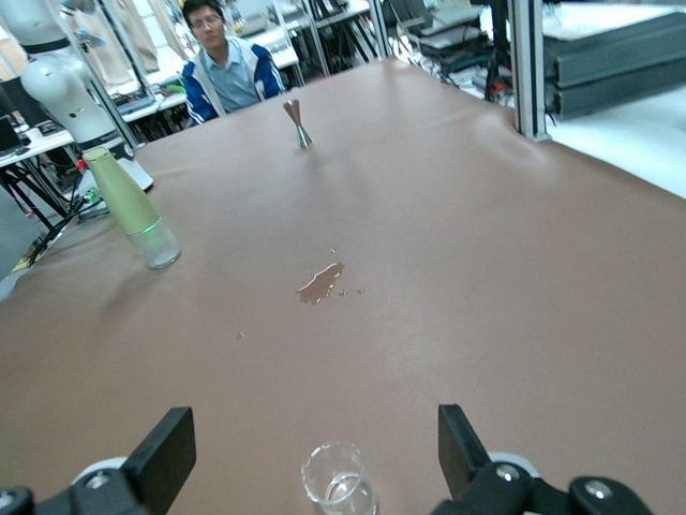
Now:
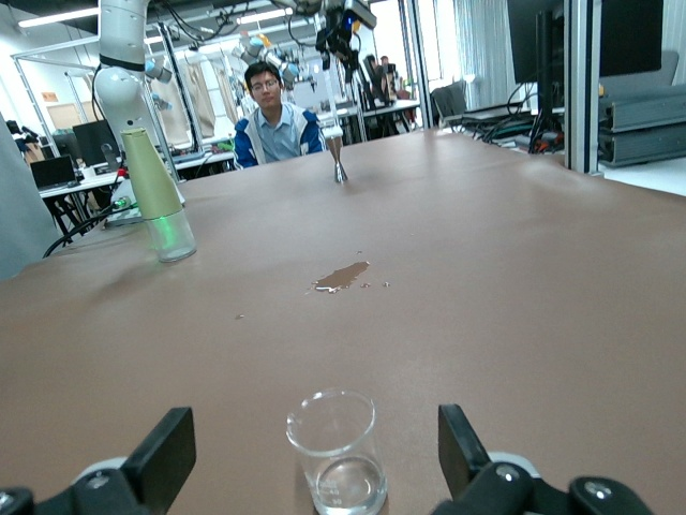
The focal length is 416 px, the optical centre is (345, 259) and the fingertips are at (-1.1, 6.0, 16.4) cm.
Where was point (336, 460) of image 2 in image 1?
[336, 483]
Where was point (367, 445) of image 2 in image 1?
[362, 467]
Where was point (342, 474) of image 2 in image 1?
[343, 493]
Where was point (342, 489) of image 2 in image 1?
[344, 506]
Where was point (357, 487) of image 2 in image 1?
[357, 505]
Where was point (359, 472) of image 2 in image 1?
[358, 489]
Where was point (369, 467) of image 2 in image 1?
[365, 483]
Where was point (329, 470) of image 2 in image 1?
[332, 492]
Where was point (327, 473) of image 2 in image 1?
[331, 495]
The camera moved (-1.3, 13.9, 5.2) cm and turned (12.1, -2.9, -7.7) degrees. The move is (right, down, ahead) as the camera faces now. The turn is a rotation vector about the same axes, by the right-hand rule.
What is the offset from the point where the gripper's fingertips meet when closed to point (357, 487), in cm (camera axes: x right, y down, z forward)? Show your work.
In image 1: (357, 505)
Lens distortion: small
Corrected for the turn = (357, 505) rotated by (-12.1, 2.9, 7.7) degrees = (337, 644)
Parallax in y = 644 − 487 = 157 px
Pixels from centre = 644 − 259 = 385 px
Depth = (focal length × move down − pixels from centre × move ahead) / parallax = (416 × 13.9 − 385 × 5.2) / 157 = (5782.4 − 2002) / 157 = 3780.4 / 157 = 24.1 cm
Right of the camera = (x − centre x) × depth / focal length = (357 − 345) × 24.1 / 416 = 0.7 cm
Down from the camera = (y − centre y) × depth / focal length = (487 − 259) × 24.1 / 416 = 13.2 cm
From the fingertips = (right, down, depth) − fingertips = (0.7, 13.2, 24.1) − (-1.1, 6.0, 16.4) = (1.8, 7.2, 7.7) cm
Between the fingers? no
